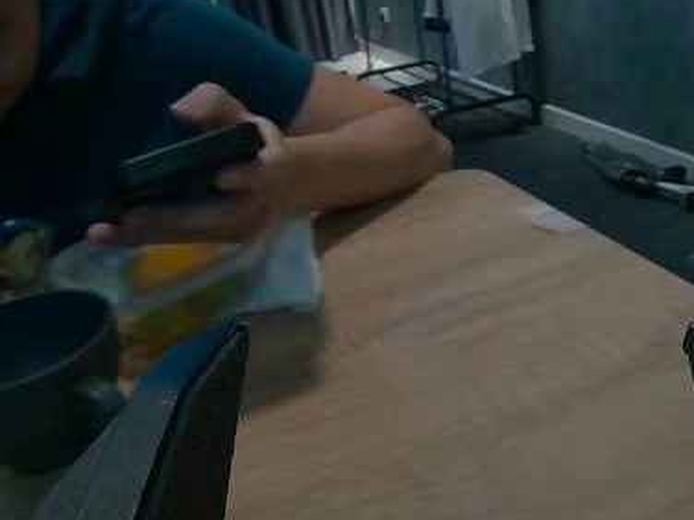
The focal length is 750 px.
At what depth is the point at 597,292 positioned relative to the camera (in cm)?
43.0

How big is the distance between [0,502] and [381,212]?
0.330 metres

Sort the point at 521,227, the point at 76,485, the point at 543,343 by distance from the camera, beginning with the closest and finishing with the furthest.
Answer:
1. the point at 76,485
2. the point at 543,343
3. the point at 521,227

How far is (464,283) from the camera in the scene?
46.8 centimetres

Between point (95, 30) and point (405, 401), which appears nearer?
point (405, 401)

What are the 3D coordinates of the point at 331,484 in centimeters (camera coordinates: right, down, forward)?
(-0.7, 9.8, 32.9)

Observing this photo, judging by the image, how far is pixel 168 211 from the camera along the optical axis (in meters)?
0.385

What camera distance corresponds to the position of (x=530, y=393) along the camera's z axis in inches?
14.19

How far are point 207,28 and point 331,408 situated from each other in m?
0.369

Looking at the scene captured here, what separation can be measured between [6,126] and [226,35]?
18.3 cm

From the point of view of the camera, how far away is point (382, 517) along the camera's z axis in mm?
307

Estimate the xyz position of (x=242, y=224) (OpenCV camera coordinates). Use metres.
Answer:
(-0.059, -0.021, 0.429)

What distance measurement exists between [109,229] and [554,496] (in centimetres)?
25.7

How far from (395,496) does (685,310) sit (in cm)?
19.6

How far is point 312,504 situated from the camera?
0.321 metres

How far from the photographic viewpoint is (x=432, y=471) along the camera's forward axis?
32.6 cm

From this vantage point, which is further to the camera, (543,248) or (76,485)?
(543,248)

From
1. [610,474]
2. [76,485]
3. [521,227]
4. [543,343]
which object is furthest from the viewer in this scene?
[521,227]

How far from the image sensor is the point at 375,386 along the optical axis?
1.273 feet

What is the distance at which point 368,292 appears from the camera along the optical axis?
0.475m

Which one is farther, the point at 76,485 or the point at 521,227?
the point at 521,227

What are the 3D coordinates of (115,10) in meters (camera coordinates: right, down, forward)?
(-0.181, -0.197, 0.592)

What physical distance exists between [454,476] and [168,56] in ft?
1.414
